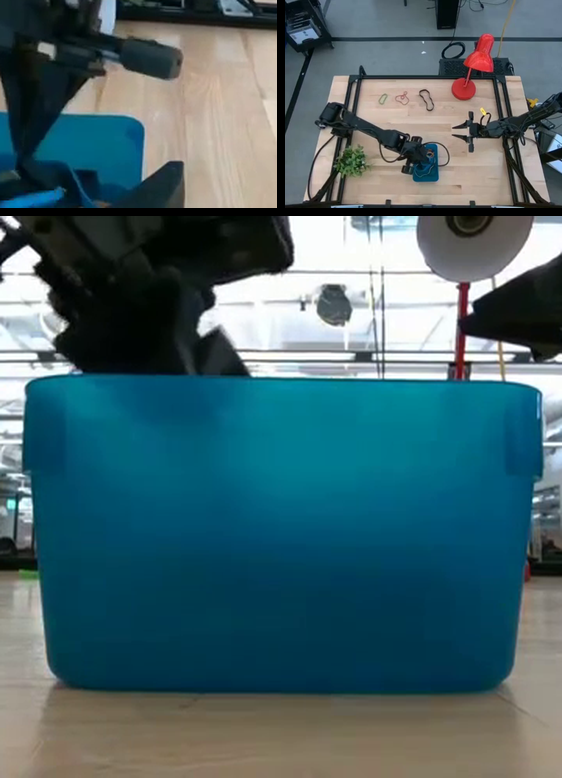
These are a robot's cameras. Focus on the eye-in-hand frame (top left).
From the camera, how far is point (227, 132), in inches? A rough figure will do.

16 in

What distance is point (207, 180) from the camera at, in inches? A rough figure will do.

14 in

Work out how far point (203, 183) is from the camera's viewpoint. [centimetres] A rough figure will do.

36 cm

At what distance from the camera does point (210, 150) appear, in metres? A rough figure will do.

0.39 m

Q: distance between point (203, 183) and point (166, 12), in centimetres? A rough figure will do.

36 cm

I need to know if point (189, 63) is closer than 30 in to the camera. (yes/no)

yes

